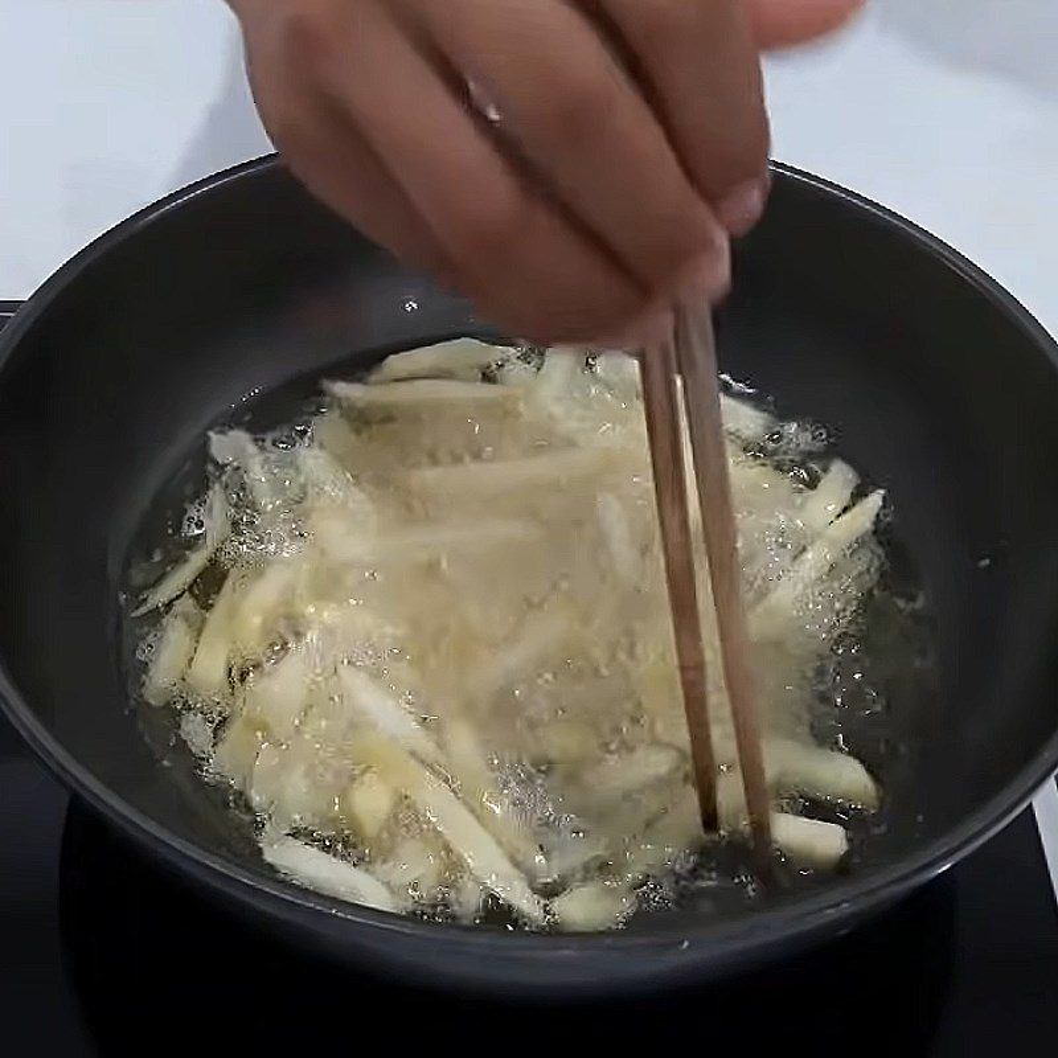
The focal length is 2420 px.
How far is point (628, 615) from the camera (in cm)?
75.4
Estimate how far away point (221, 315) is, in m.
0.81
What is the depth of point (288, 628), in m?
0.74
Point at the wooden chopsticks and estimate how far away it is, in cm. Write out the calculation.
Position in the image: (718, 553)
Opposite edges: (679, 311), (762, 858)
Size in pixels = √((762 - 679)² + (858 - 311)²) = 553 px
Real size ≈ 14.0 cm
Depth = focal length · real size / size in pixels = 2420 · 14.0 / 553 = 61.3 cm
